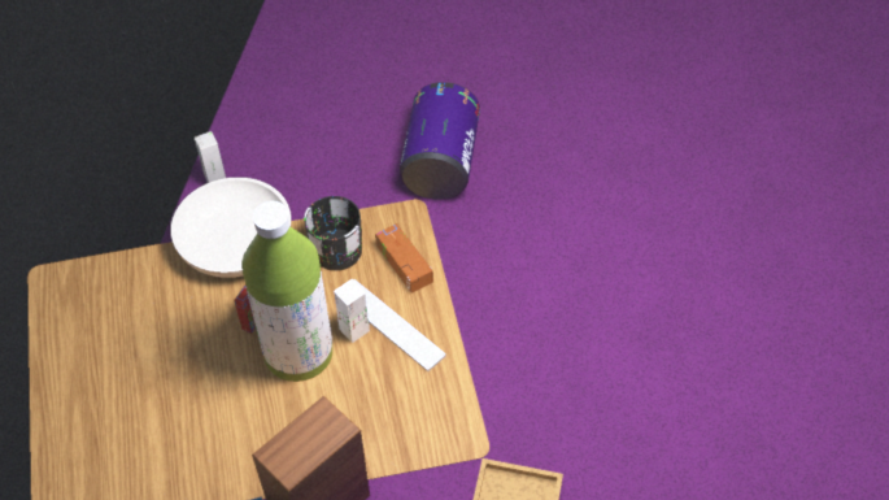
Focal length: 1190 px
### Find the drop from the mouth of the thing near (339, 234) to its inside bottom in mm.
52

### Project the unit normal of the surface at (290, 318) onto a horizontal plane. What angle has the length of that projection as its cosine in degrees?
0

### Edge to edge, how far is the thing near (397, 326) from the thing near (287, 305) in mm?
38

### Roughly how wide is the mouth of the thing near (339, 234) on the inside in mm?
55

